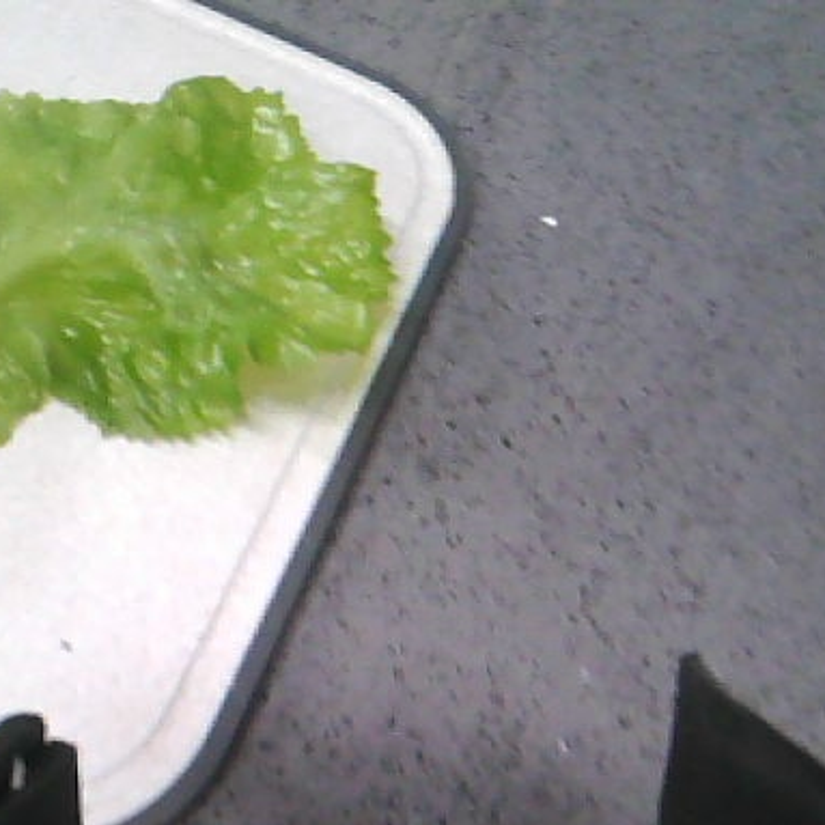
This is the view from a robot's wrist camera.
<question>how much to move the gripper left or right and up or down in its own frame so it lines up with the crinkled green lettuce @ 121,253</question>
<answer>left by 0.058 m and up by 0.035 m</answer>
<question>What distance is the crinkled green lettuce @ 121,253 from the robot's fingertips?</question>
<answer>0.173 m</answer>
